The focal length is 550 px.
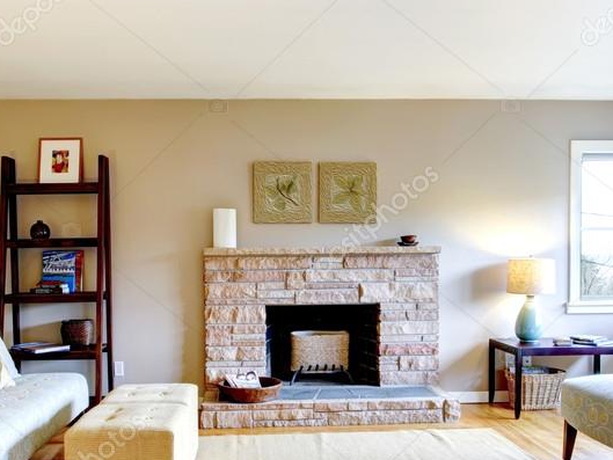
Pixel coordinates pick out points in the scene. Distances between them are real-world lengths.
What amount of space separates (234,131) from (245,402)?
83.8 inches

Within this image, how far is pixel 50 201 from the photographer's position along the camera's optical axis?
4401 mm

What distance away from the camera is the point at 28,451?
253 centimetres

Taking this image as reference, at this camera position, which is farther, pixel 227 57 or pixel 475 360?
pixel 475 360

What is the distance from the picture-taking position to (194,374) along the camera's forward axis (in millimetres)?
4329

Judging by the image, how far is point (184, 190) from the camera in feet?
14.6

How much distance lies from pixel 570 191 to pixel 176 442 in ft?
12.5

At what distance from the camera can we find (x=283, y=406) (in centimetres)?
383

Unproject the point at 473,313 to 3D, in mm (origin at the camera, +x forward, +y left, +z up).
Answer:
(4515, -1379, -704)

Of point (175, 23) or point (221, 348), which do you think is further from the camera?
point (221, 348)

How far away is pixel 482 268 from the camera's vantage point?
4564mm

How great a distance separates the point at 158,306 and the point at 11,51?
2.00m

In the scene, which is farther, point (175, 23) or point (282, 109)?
point (282, 109)

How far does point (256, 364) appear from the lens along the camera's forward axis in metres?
4.27

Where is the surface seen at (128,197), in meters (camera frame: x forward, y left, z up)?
(4.42, 1.42, 0.24)

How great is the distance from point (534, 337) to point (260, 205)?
93.9 inches

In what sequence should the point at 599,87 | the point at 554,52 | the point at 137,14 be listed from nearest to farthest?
1. the point at 137,14
2. the point at 554,52
3. the point at 599,87

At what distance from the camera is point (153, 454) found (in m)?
2.26

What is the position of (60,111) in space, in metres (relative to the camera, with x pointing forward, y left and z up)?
(4.47, 1.94, 0.91)

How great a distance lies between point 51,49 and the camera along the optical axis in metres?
3.51

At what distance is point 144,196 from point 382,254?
1953 mm

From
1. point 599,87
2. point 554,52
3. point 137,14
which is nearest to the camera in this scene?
point 137,14

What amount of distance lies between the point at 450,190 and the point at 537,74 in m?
1.03
